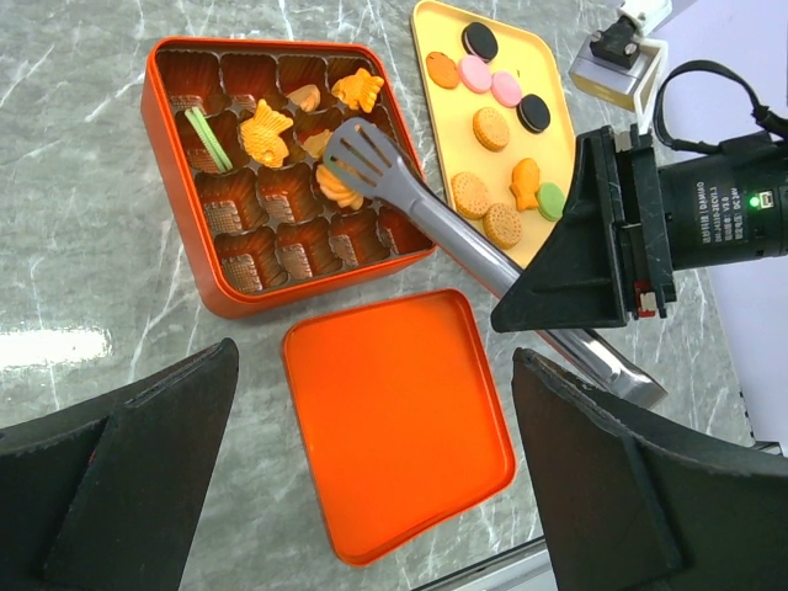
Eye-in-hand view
(1) Suppose the camera faces due south. Is the cookies at (490, 127) on the east or west side of the orange cookie at (335, 187)?
Solution: West.
(2) To push the orange cookie at (335, 187) toward the cookies at (490, 127), which side of the orange cookie at (335, 187) does my hand go on, left or right, from the camera's view?
Solution: Left.
